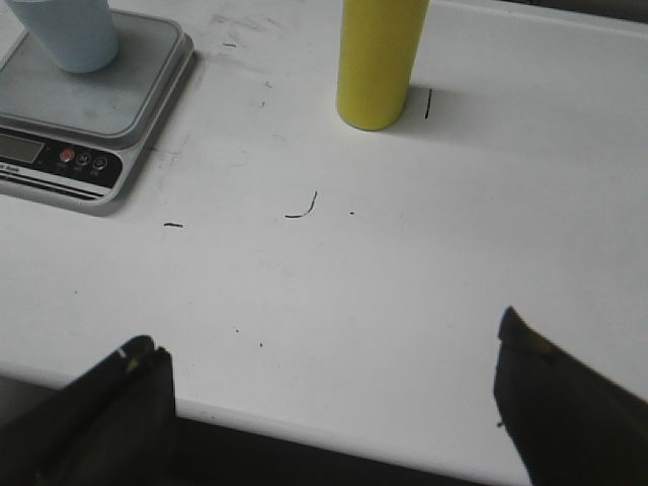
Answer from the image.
Which one is the hand closer to, the scale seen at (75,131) or the yellow bottle? -> yellow bottle
would 700 mm of forward travel leave the gripper short of the cup seen at (75,32) -> Nope.
In the wrist camera image, what side-to-side and up-down translation aligns the tool tip with the cup seen at (75,32), in millimetres? Just the number. Positive means right and down. -> -197, -78
